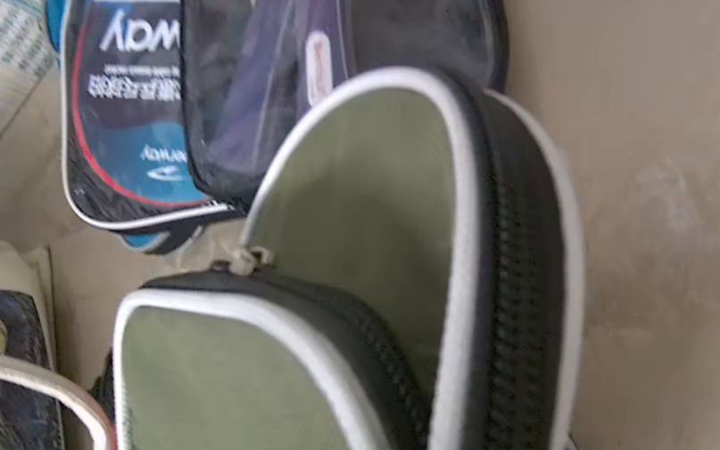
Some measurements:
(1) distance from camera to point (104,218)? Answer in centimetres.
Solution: 36.8 centimetres
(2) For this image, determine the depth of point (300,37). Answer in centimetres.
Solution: 30.0 centimetres
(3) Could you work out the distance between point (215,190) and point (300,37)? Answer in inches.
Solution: 3.2 inches
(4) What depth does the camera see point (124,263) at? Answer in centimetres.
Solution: 48.5 centimetres
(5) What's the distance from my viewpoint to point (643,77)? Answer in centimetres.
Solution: 22.9 centimetres
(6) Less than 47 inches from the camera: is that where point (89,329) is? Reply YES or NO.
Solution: YES
